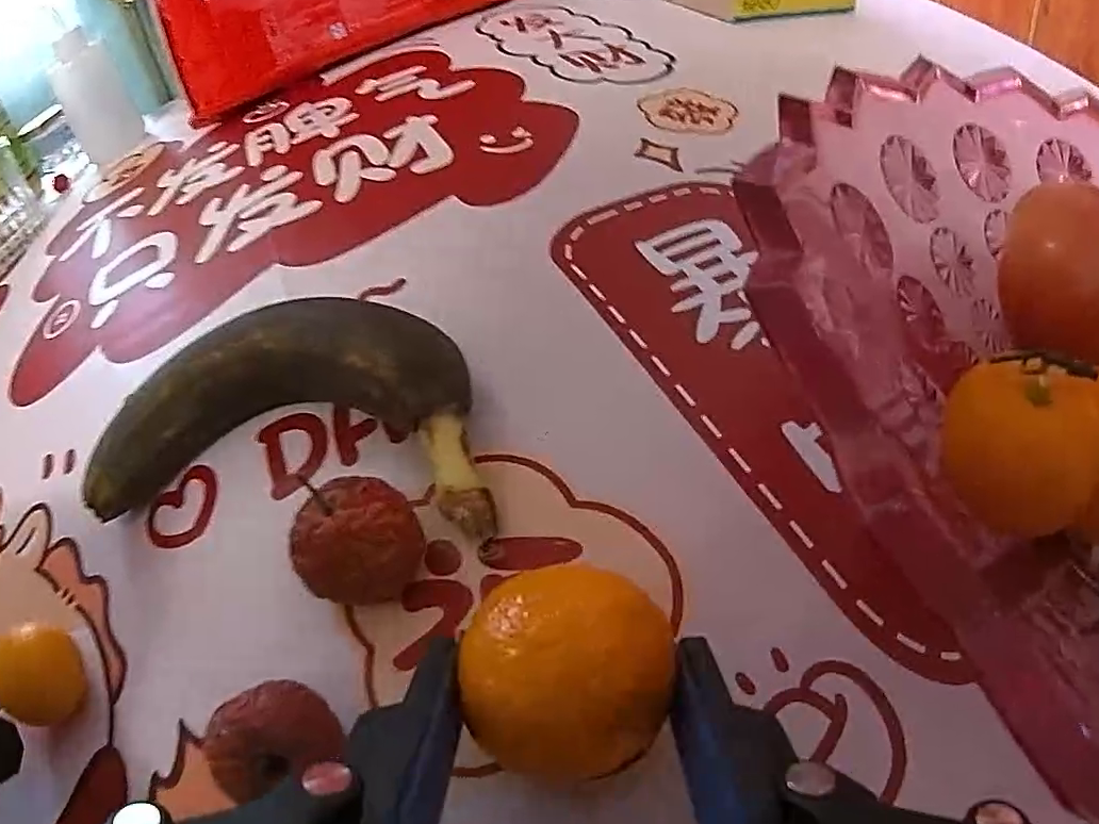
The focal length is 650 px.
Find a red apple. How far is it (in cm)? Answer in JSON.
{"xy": [1085, 278], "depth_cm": 12.5}
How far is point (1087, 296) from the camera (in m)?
0.12
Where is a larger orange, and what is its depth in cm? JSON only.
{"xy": [566, 673], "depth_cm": 9.9}
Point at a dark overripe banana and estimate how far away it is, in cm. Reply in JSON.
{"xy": [275, 390], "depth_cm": 18.4}
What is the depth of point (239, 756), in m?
0.11
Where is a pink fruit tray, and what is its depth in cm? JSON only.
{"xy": [883, 433], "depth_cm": 8.9}
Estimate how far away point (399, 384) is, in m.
0.17
